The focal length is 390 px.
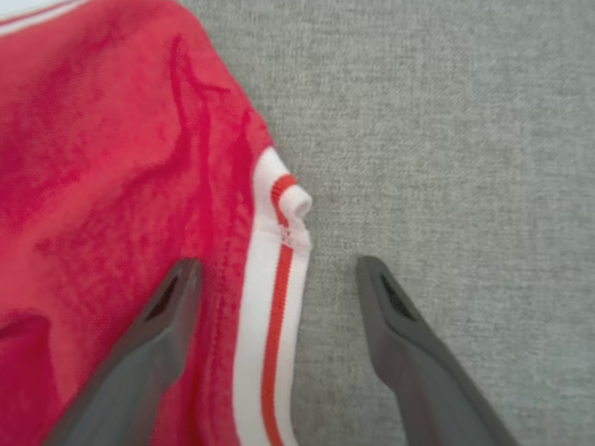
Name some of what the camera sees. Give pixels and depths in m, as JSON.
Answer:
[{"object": "white-and-red striped hem", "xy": [274, 286], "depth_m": 0.097}]

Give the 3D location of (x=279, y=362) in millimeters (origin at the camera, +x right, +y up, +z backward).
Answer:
(-4, -35, -96)

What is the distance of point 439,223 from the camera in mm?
107

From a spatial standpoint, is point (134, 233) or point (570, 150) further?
point (570, 150)

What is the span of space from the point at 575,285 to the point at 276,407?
0.083 meters

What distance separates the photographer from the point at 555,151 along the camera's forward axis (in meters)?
0.113

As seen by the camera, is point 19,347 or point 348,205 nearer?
point 19,347

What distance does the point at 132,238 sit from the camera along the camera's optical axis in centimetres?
9.2

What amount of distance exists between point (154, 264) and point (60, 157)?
0.108 ft

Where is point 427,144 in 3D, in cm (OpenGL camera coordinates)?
(3.5, 2.1, -11.1)

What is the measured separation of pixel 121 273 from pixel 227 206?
30 millimetres

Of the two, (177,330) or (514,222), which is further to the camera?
(514,222)

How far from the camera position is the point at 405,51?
0.383 feet

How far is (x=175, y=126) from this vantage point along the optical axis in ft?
0.312

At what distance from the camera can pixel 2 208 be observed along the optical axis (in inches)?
3.16

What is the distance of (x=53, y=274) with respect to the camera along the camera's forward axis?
0.274 ft

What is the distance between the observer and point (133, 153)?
0.091 m

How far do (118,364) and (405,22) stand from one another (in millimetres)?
117
